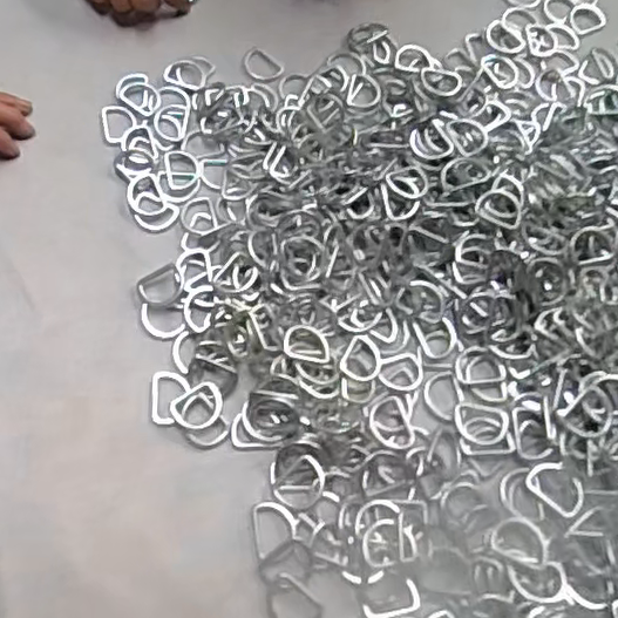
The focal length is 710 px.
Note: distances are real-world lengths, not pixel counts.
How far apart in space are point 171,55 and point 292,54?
0.098 metres

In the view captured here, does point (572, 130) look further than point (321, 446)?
Yes

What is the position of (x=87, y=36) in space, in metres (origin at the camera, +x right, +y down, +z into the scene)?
(-0.178, -0.219, 0.533)

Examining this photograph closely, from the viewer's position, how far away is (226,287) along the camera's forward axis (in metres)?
0.482

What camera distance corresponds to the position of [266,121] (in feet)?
1.744

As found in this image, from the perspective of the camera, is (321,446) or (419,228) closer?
(321,446)

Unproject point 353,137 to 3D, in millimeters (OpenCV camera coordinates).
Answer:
(33, -131, 541)

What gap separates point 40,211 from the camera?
1.612 feet

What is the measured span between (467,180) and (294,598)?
0.299 meters

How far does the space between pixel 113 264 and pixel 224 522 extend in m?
0.183

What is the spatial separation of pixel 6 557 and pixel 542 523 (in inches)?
12.78

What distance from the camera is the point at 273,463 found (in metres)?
0.470

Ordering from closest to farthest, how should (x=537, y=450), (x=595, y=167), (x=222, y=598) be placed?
(x=222, y=598) < (x=537, y=450) < (x=595, y=167)

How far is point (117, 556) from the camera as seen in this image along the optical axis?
436 mm

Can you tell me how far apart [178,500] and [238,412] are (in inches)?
2.55

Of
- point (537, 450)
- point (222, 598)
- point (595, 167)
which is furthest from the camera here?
point (595, 167)

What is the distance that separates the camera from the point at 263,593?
44.7 cm

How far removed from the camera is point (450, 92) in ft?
1.850

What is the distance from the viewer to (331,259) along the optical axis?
50.5cm

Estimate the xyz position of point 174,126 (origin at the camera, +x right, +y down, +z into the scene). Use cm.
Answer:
(-10.2, -13.9, 52.3)

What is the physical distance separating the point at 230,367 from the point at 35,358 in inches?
5.10

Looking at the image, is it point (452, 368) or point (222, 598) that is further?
point (452, 368)

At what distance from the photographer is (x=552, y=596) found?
18.54 inches
